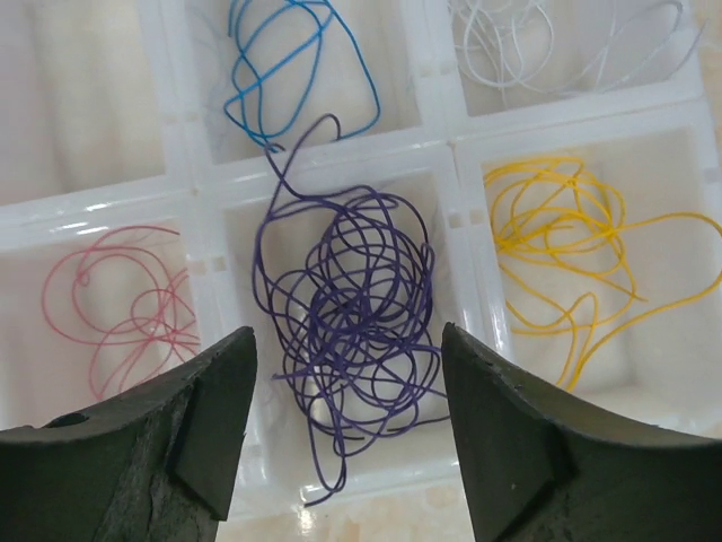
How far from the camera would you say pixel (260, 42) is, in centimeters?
27.7 centimeters

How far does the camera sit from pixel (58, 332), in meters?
0.252 meters

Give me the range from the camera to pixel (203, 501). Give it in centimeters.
9.5 centimeters

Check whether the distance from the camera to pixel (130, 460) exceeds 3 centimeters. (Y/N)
Y

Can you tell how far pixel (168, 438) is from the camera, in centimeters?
7.7 centimeters

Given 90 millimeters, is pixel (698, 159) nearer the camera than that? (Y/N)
N

